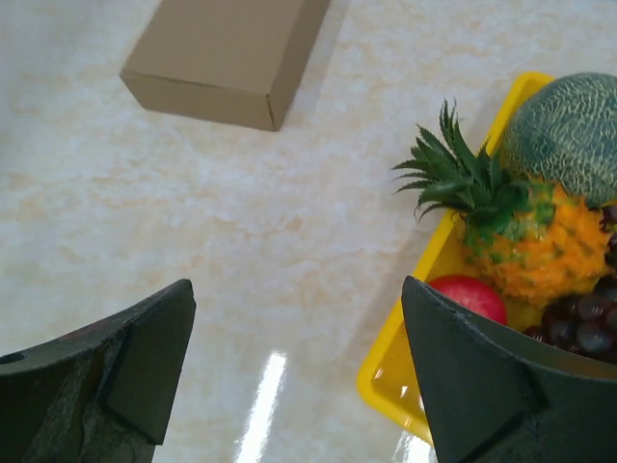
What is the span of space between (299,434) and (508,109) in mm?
374

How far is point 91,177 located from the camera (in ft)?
1.499

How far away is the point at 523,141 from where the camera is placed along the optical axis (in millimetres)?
336

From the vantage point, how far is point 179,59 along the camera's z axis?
0.430m

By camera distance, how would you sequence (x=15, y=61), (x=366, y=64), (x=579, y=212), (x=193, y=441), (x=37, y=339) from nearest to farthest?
(x=579, y=212) → (x=193, y=441) → (x=37, y=339) → (x=366, y=64) → (x=15, y=61)

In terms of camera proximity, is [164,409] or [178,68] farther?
[178,68]

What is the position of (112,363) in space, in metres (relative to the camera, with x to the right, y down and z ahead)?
(-0.044, 0.029, 0.083)

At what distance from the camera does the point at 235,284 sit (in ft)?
1.290

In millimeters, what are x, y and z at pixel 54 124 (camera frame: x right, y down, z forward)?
(-335, -145, 492)

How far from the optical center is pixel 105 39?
54.7 cm

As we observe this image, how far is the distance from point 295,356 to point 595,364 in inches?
12.24

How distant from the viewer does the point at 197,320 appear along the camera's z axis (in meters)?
0.382

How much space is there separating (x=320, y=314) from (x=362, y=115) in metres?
0.248

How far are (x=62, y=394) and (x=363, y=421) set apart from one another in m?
0.318

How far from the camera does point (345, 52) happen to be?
0.504 meters

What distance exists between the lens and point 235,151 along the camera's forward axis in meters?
0.456

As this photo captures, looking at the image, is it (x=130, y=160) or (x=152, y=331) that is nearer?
(x=152, y=331)

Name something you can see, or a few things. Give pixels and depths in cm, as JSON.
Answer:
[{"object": "green melon", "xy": [569, 135], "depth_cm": 30.6}, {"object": "pineapple", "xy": [501, 232], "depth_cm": 29.1}, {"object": "red apple", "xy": [468, 294], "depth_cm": 30.1}]
